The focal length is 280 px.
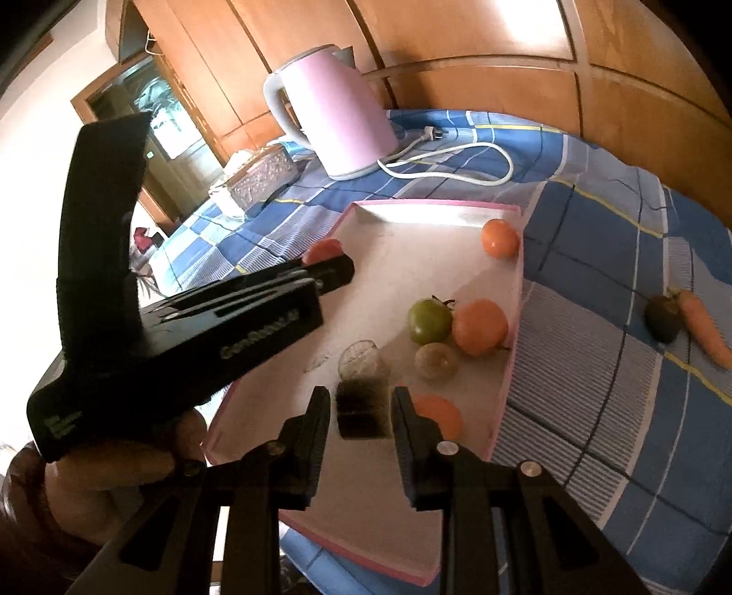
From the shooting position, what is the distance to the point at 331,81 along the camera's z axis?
0.31 meters

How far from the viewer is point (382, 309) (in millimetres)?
236

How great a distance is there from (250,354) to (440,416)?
4.08 inches

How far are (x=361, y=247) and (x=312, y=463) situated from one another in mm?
249

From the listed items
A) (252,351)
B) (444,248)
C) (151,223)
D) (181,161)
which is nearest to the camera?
(252,351)

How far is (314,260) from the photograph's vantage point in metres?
0.17

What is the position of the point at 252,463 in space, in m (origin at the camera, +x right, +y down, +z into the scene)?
(-0.031, 0.041, 0.068)

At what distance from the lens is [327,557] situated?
0.462 ft

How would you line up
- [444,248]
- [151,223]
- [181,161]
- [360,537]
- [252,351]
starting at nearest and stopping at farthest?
1. [252,351]
2. [360,537]
3. [444,248]
4. [151,223]
5. [181,161]

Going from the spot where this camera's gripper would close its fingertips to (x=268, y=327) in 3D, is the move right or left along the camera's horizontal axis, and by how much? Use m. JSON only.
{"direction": "left", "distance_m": 0.031}

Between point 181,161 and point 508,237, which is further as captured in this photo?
point 181,161

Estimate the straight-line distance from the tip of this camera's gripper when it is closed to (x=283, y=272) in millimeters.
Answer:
88

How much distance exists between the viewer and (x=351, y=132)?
372 millimetres

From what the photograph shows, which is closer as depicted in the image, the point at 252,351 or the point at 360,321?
the point at 252,351

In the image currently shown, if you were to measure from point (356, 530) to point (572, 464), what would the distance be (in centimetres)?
13.9

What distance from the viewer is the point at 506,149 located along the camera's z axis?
13.35 inches

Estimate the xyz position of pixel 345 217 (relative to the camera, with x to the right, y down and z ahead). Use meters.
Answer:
(-0.016, -0.113, 0.298)

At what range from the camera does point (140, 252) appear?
66.07 inches

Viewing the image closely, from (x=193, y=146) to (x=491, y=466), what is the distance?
4549 mm

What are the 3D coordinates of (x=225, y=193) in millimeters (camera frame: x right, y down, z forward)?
(-266, -248, 471)

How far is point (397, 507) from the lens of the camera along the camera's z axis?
14.0 centimetres

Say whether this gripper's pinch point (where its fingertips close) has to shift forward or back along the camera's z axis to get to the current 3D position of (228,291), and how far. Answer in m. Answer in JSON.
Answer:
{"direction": "forward", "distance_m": 0.022}

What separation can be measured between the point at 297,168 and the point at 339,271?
1.667 ft

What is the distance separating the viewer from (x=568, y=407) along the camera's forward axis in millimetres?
138

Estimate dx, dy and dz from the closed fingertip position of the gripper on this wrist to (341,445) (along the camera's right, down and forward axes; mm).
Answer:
(-13, 49, 49)

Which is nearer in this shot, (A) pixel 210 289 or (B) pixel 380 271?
(A) pixel 210 289

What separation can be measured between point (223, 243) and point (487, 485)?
21.68 inches
